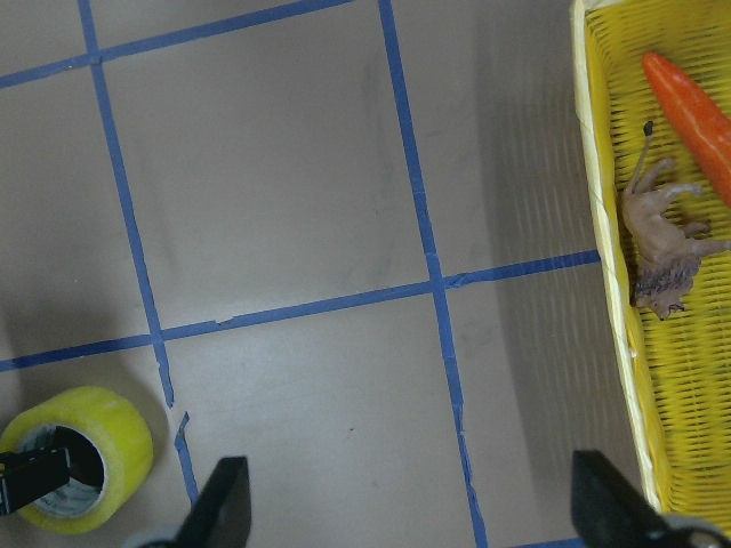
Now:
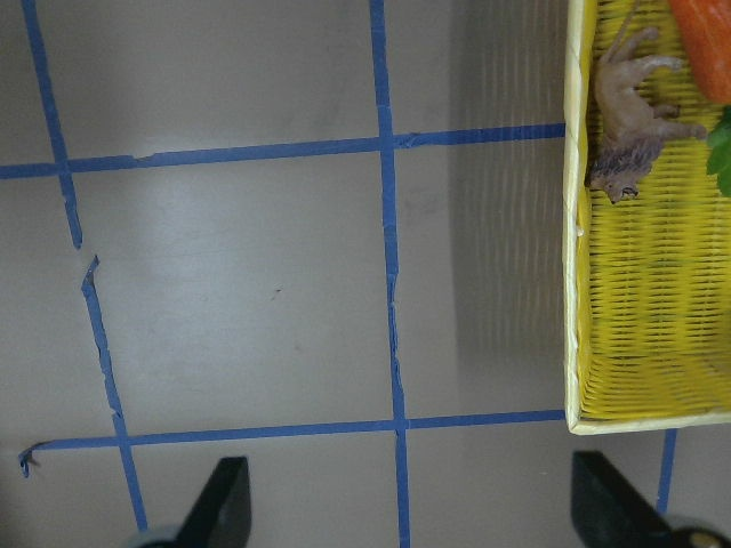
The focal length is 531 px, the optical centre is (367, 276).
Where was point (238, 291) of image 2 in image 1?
[314, 434]
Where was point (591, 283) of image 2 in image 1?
[655, 396]
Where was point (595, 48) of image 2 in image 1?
[618, 182]
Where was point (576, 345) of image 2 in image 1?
[650, 464]
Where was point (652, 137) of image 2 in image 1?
[688, 256]
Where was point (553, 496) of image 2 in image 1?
out of view
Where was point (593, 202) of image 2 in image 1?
[643, 318]
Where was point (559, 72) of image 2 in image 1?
[587, 205]
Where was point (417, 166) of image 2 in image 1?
[468, 302]
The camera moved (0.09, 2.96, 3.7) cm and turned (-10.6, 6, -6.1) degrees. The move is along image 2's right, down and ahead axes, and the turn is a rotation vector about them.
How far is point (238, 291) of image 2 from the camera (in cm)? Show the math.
In image 1: (314, 434)
Lens distortion: small
Without the rotation = (314, 434) rotated by (10.6, -6, 6.1) degrees = (249, 324)
Shift in y = 324 - 291 = 33 px
Pixels from centre = 324 - 276 = 48 px
Depth = (focal length · move down - pixels from centre · move ahead) / shift = (531 · 2.96 - 48 · 3.7) / 33 = (1571.76 - 177.6) / 33 = 1394.16 / 33 = 42.2 cm
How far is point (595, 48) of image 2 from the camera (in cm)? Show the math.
In image 1: (618, 182)
Lens distortion: small
Without the rotation = (618, 182) rotated by (10.6, -6, 6.1) degrees = (576, 108)
Shift in y = 108 - 48 = 60 px
Pixels from centre = 108 - 276 = -168 px
Depth = (focal length · move down - pixels from centre · move ahead) / shift = (531 · 2.96 - (-168) · 3.7) / 60 = (1571.76 - (-621.6)) / 60 = 2193.36 / 60 = 36.6 cm
